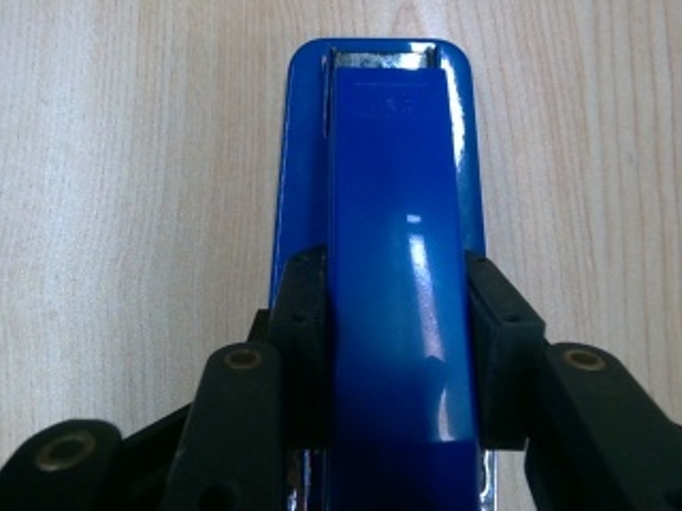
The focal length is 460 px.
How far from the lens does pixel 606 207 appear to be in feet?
0.41

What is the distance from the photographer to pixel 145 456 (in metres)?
0.06

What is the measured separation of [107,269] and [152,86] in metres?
0.05

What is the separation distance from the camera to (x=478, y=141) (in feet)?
0.42

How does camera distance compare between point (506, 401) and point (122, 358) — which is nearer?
point (506, 401)

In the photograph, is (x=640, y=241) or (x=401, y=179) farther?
(x=640, y=241)

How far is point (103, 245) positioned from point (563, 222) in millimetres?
126

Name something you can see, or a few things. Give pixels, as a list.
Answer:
- glossy blue stapler [395,243]

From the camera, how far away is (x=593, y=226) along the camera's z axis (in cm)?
12.6

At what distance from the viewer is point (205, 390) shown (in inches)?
2.44

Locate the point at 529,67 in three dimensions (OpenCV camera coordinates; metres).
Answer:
(0.054, -0.054, 0.130)

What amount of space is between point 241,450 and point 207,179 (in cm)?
9.1

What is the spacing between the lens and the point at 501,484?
3.91 inches

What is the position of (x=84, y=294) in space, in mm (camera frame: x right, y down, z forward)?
(-69, 11, 125)

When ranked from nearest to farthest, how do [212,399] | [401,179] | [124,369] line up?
[212,399] < [401,179] < [124,369]

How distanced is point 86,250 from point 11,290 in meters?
0.02

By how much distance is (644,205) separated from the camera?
0.13 meters

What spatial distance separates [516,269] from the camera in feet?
0.41
